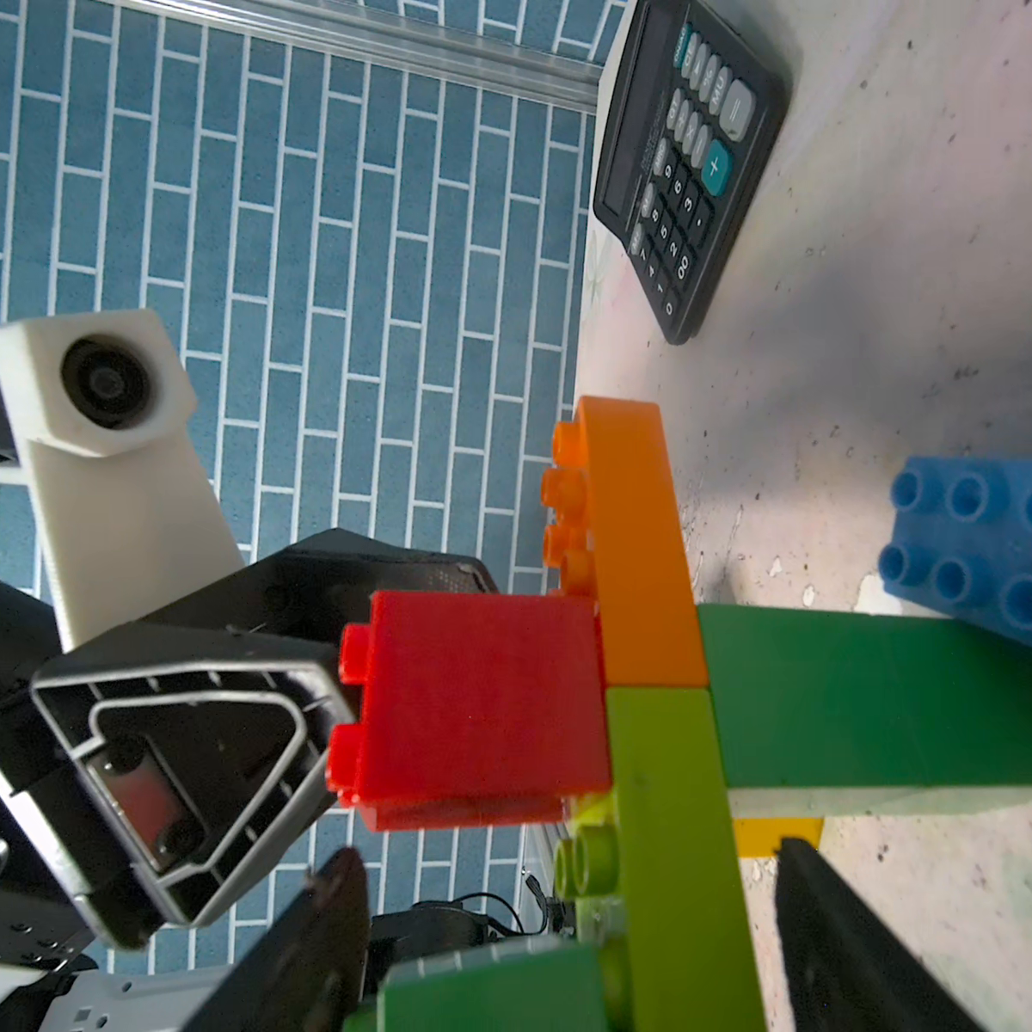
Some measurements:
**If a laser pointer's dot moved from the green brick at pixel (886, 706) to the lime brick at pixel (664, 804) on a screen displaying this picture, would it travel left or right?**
Left

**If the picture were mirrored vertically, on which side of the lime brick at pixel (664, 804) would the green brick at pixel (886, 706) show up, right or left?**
Right

